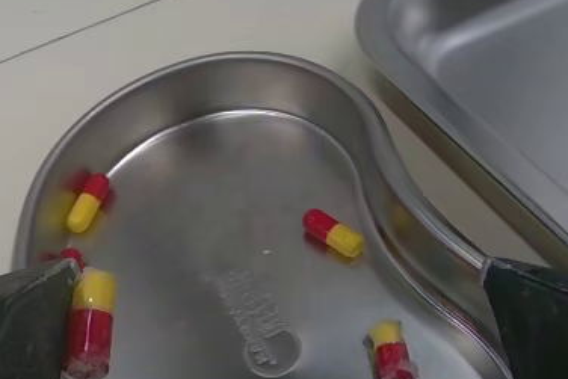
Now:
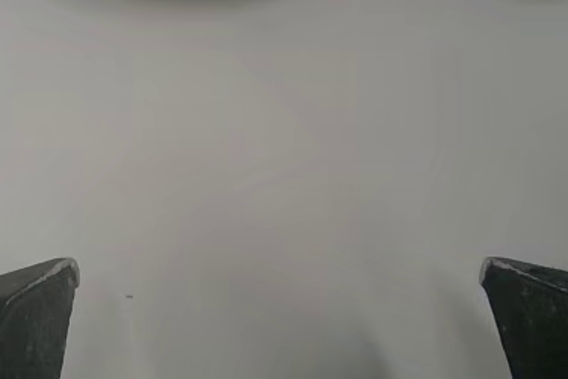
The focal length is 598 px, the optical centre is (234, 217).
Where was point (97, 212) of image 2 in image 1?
out of view
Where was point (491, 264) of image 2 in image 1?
on the gripper
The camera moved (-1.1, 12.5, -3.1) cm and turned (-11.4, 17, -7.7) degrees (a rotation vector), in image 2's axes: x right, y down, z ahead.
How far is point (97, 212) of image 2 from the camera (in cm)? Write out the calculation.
Match in image 1: out of view, so can't triangulate
Estimated depth ≈ 12.3 cm
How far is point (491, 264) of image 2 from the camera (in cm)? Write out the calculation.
Match in image 1: it moves with the camera, so can't triangulate
Estimated depth ≈ 10.5 cm
